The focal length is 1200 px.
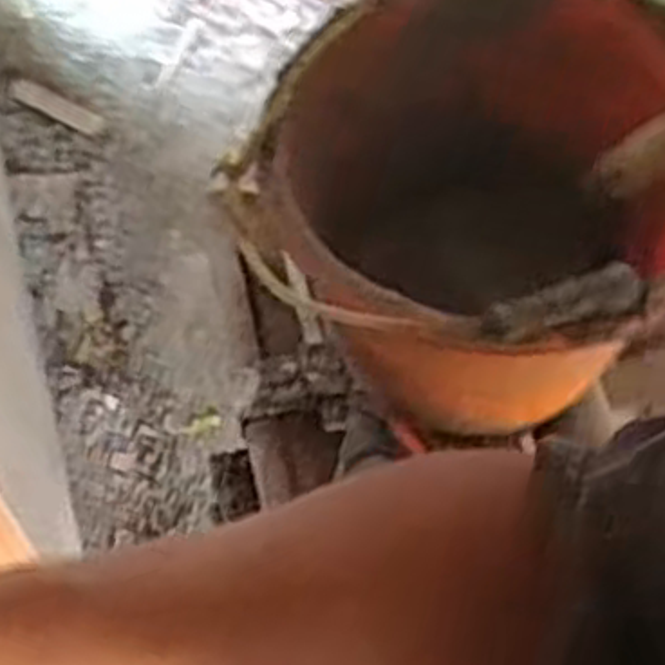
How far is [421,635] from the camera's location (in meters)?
0.344

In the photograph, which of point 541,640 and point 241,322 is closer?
point 541,640

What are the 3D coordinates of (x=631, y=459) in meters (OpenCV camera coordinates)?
(0.083, 0.036, 0.342)

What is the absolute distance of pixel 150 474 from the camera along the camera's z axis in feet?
8.462

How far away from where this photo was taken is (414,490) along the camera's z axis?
35.0 cm

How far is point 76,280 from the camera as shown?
2828mm

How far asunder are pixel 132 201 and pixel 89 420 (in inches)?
23.96

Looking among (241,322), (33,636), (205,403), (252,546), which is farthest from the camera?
(205,403)

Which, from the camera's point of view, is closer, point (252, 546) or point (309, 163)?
point (252, 546)

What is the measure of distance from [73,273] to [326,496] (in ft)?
8.410

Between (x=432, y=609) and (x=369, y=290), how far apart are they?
316 millimetres

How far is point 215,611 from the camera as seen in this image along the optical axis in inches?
13.16

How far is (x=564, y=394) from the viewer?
773 millimetres

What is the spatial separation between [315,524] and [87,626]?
0.072 meters

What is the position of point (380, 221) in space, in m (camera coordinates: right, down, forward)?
(0.031, -0.075, 0.825)

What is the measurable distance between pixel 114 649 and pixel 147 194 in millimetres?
2676

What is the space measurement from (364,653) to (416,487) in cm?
5.1

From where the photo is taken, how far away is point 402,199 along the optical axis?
32.10 inches

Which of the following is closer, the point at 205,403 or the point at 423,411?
the point at 423,411

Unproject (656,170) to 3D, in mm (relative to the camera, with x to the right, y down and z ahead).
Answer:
(187, -93, 728)

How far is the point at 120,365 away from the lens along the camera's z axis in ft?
8.879

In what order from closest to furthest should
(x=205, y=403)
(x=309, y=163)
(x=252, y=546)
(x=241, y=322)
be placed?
(x=252, y=546), (x=309, y=163), (x=241, y=322), (x=205, y=403)

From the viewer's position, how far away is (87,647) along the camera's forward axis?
1.044 feet
